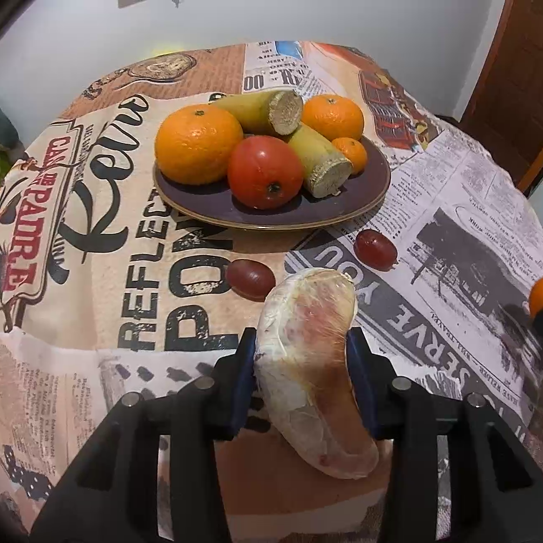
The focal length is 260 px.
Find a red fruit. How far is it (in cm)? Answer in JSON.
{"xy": [374, 249], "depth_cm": 14.8}
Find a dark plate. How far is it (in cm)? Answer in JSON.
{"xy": [212, 202], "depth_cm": 16.1}
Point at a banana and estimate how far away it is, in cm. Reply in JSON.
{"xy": [267, 112], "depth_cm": 14.4}
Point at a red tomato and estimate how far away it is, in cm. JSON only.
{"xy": [265, 172], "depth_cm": 13.7}
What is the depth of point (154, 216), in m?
0.159
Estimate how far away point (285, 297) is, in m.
0.115
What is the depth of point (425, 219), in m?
0.190
